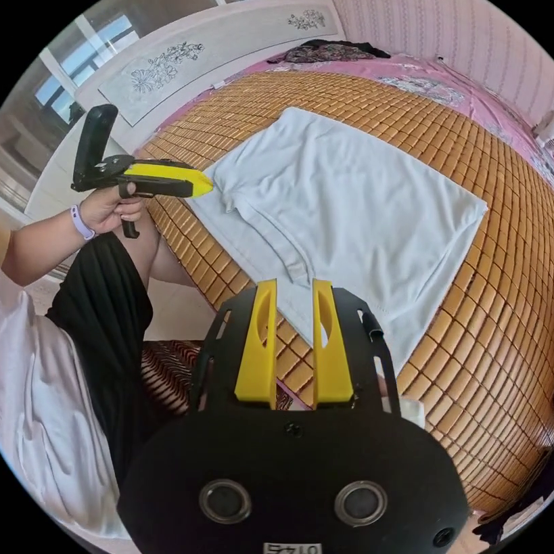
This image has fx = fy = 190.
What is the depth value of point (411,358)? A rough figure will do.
Around 18 cm.
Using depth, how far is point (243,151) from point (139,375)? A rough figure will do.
Looks like 51 cm.
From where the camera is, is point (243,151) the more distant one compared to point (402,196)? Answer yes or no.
yes
